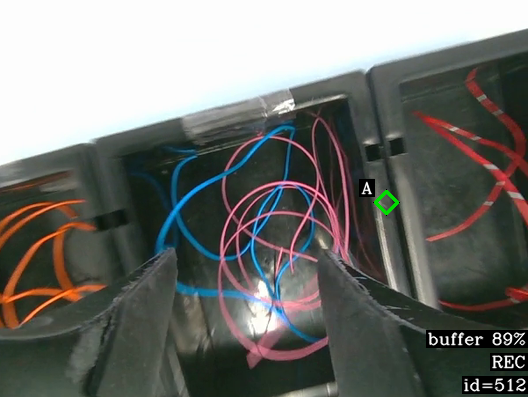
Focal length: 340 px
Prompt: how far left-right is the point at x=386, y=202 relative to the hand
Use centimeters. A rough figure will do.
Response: right by 6 centimeters

